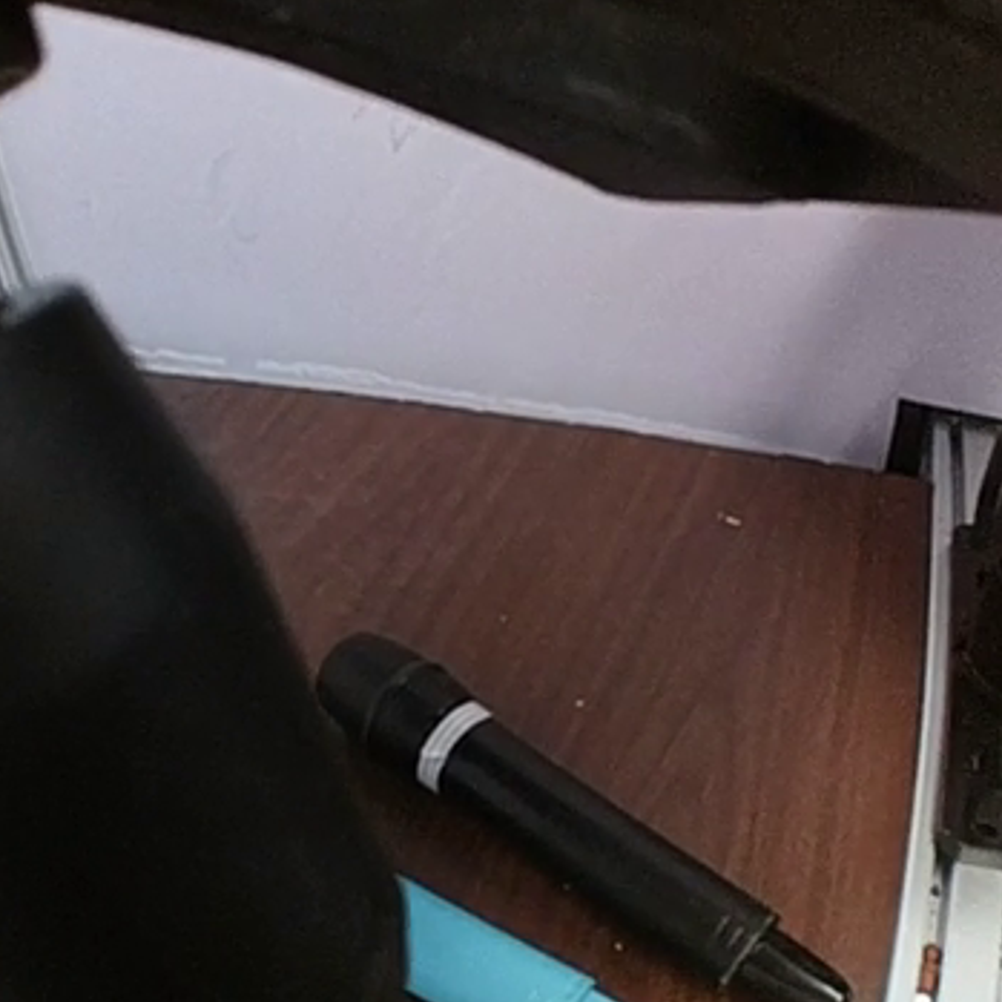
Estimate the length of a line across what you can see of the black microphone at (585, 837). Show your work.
Actual size ≈ 3.0 cm
Edge pixels: (560, 873), (610, 803)
Size in the image = sqrt((610 - 560)^2 + (873 - 803)^2) = 86 px
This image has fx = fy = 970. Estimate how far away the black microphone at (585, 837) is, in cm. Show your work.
Depth = focal length * actual size / size in the image = 970 * 3.0 / 86 = 33.8 cm
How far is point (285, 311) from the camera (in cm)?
69.8
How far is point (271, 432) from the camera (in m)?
0.603
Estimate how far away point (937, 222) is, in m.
0.470
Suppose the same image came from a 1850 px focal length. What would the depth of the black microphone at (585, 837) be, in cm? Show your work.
Depth = focal length * actual size / size in the image = 1850 * 3.0 / 86 = 64.5 cm
